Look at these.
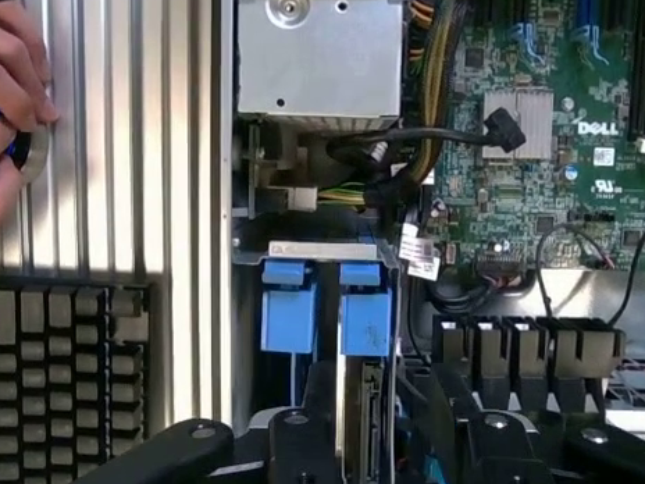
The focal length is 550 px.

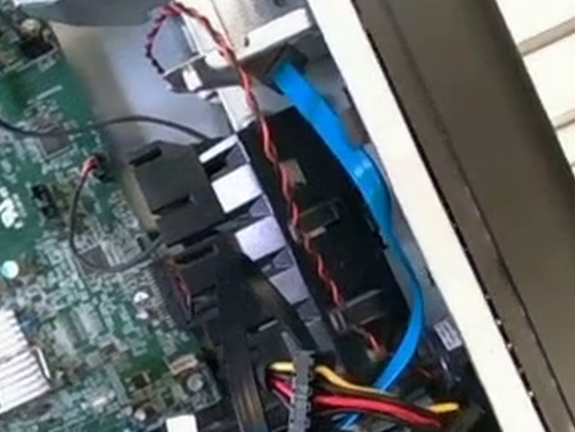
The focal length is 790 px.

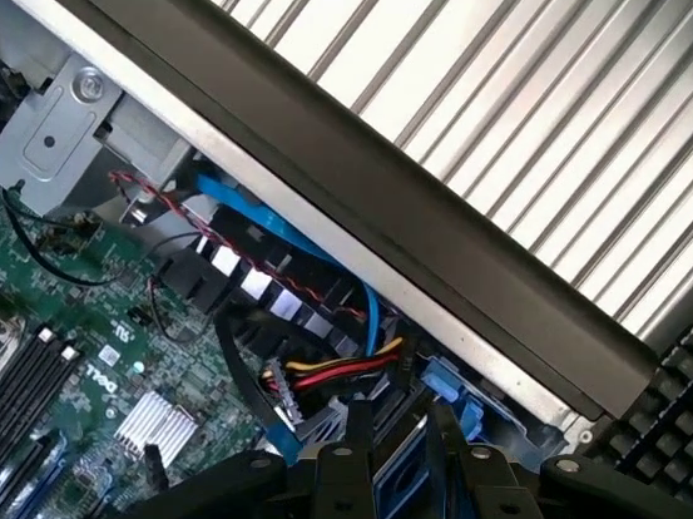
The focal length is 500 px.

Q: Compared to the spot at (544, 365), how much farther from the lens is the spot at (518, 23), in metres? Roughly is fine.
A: 0.17
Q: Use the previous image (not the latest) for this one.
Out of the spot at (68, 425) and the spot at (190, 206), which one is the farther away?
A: spot at (68, 425)
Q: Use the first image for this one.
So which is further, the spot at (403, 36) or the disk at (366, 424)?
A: disk at (366, 424)
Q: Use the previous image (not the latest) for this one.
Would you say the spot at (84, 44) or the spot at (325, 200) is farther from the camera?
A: spot at (84, 44)
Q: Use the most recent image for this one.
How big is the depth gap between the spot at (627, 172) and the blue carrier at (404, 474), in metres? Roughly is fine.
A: 0.10
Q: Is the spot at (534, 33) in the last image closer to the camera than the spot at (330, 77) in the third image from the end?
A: nope
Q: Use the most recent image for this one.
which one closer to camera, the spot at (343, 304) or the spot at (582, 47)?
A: spot at (343, 304)
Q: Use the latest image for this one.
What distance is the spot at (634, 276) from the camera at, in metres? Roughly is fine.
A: 0.35
